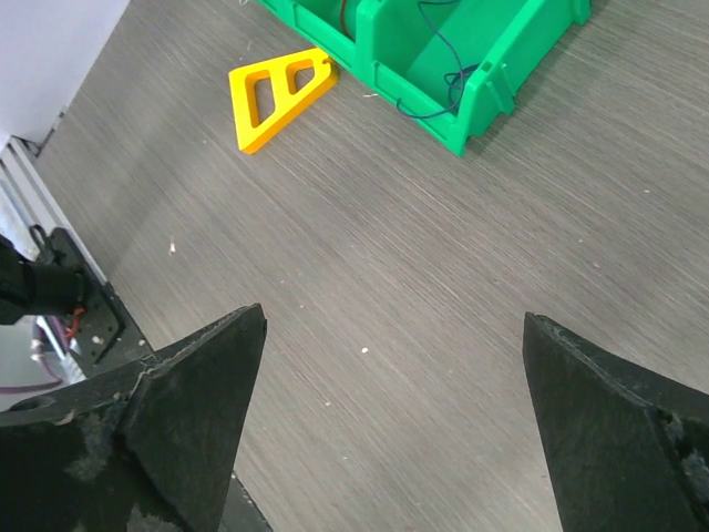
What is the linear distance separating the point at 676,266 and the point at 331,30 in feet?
1.142

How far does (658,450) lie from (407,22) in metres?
0.407

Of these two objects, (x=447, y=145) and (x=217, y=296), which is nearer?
(x=447, y=145)

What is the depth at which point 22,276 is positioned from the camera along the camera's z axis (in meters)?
0.564

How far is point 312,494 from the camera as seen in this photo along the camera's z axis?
441 mm

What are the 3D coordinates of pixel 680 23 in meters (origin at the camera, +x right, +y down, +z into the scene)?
(0.243, -0.181, 0.333)

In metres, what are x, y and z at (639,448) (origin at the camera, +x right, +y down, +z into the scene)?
(0.048, 0.030, 0.075)

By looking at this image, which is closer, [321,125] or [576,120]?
[576,120]

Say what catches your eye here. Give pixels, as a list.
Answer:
- purple cable [461,78]

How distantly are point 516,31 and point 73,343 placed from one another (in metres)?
0.615

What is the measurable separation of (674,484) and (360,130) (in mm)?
433

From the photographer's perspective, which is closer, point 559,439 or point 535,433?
point 559,439

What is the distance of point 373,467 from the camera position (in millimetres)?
414

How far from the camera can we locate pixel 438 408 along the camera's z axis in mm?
391

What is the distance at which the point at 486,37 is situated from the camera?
40.8 cm

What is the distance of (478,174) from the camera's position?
399 millimetres

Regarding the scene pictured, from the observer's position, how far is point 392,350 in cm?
41.8

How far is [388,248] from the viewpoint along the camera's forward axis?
1.421ft
